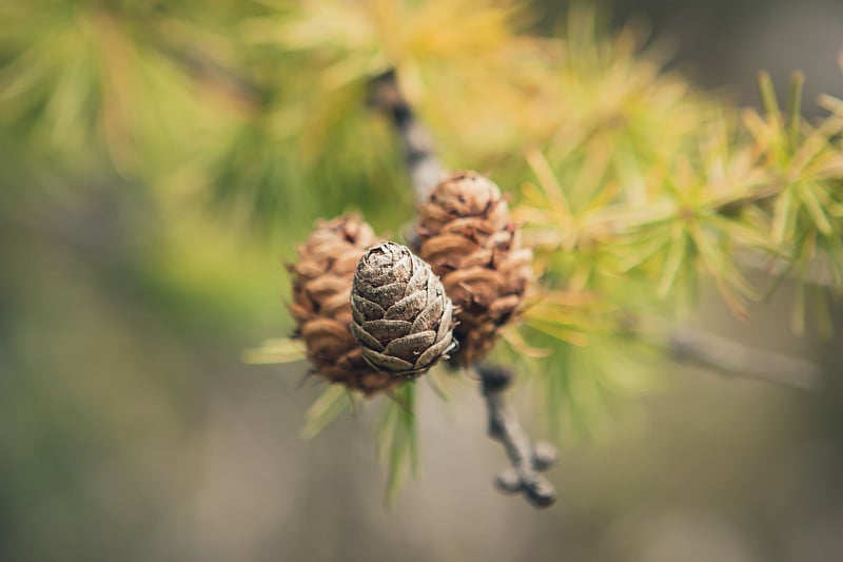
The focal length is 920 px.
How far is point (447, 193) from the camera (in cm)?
14.6
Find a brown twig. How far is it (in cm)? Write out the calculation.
Location: (487, 374)
Endpoints: (386, 74), (537, 504)
Span in pixels = sqrt((537 - 386)**2 + (504 - 74)**2) = 456 px
Physical span ~ 7.4 cm
Distance = focal length * physical span / span in pixels = 920 * 7.4 / 456 = 14.9 cm
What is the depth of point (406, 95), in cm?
19.7
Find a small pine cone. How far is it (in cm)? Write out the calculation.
Location: (474, 258)
Endpoints: (459, 172), (491, 347)
Span in pixels = sqrt((491 - 459)**2 + (347 - 172)**2) = 178 px
Physical span ~ 2.8 cm
Distance = focal length * physical span / span in pixels = 920 * 2.8 / 178 = 14.5 cm
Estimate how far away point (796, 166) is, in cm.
16.0
